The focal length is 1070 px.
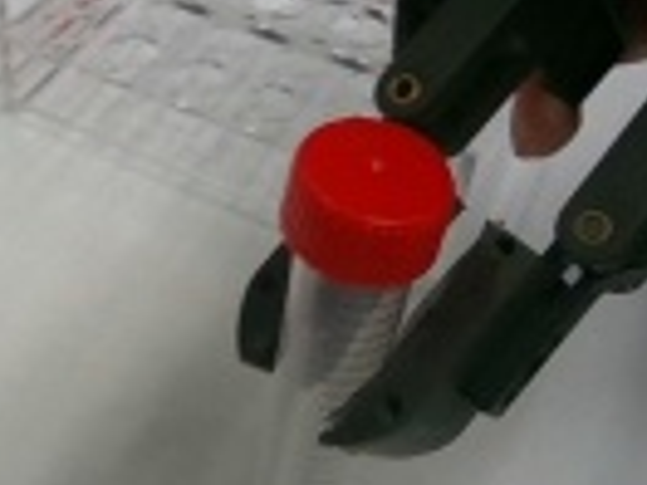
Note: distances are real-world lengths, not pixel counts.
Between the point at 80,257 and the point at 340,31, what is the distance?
10.1 centimetres

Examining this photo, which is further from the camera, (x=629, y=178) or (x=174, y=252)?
(x=174, y=252)

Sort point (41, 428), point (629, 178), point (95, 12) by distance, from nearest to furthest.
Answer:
1. point (629, 178)
2. point (41, 428)
3. point (95, 12)

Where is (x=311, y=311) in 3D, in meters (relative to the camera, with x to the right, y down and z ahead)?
(-0.002, 0.009, 0.144)

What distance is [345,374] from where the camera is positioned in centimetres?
15.3

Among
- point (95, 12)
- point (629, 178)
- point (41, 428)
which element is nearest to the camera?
point (629, 178)

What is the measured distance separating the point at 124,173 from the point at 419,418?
200mm

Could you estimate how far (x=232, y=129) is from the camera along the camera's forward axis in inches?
13.46

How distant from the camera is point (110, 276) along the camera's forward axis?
0.307 metres

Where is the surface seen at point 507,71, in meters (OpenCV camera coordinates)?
(0.029, -0.028, 0.173)

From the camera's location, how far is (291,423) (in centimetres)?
16.3

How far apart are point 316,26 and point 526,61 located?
119mm

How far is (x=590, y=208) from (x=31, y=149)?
232mm

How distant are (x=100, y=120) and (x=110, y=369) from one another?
3.71 inches

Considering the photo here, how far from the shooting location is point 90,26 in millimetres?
319

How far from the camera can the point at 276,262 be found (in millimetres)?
162

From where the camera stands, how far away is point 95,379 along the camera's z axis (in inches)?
11.17

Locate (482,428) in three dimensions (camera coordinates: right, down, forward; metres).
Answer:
(0.040, 0.047, 0.289)

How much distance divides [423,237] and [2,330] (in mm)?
187

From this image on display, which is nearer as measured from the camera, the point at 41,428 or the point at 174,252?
the point at 41,428

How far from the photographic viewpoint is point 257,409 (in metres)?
0.284

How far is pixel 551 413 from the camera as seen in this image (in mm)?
294
